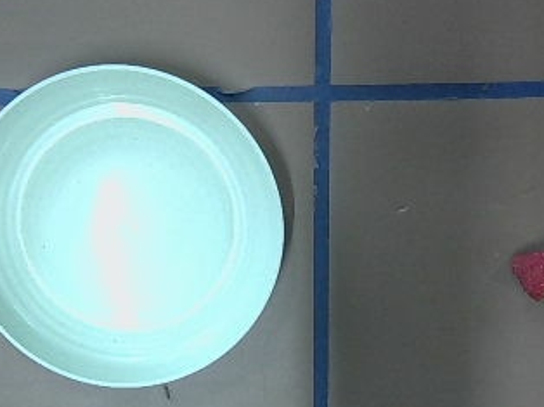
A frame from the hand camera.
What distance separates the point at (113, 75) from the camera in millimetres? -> 477
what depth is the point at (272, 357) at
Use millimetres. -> 524
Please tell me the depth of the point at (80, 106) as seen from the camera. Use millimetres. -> 489
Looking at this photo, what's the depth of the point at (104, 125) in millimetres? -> 495
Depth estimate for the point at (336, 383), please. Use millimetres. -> 527
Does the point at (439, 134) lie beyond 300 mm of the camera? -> yes
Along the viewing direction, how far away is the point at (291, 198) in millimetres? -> 509
